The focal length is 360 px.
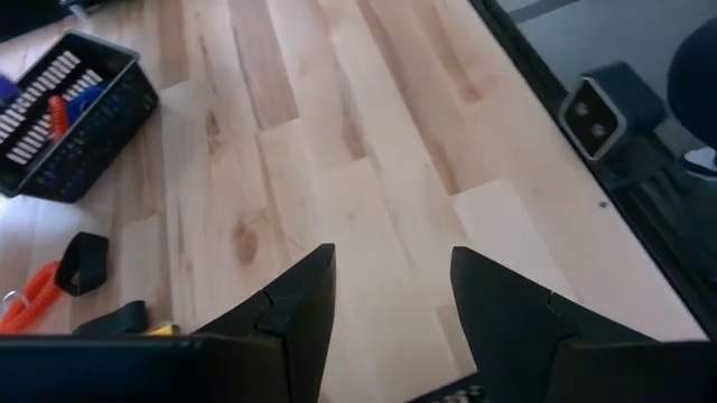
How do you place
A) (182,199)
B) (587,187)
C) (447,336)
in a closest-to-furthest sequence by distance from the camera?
(447,336) < (587,187) < (182,199)

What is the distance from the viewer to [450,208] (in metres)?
0.258

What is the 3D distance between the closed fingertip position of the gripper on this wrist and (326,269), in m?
0.029

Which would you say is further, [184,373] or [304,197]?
[304,197]

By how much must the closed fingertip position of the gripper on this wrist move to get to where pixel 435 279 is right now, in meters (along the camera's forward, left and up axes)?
(0.130, -0.039, -0.030)

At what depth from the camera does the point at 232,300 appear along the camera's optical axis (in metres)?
0.262

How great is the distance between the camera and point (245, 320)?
6.3cm

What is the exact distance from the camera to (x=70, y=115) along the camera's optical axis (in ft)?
1.097

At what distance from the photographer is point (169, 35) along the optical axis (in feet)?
1.351

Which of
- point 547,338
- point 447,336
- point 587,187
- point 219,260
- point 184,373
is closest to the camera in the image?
point 184,373

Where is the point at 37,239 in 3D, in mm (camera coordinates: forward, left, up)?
(323, 292, -31)

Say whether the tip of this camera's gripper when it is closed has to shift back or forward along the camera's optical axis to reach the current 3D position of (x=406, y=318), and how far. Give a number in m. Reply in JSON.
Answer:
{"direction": "forward", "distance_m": 0.123}

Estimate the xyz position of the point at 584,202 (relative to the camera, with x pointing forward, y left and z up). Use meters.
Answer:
(0.241, -0.149, 0.002)

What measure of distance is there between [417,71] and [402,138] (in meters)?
0.070

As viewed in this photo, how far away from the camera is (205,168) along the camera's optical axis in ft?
1.043

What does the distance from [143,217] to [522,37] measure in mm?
359

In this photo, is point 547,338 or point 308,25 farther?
point 308,25

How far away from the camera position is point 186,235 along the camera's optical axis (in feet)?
0.960

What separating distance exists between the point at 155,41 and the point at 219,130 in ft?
0.579

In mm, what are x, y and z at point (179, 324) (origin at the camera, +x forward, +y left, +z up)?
(262, 132, -87)

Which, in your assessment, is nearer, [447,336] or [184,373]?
[184,373]

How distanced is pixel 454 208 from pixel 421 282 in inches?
2.27

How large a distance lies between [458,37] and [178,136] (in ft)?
0.898

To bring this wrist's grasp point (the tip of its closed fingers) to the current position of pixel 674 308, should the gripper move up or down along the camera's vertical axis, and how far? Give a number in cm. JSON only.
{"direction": "down", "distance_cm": 4.1}

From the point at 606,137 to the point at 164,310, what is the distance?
0.324 m

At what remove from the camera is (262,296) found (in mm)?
73

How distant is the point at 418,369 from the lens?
0.219m
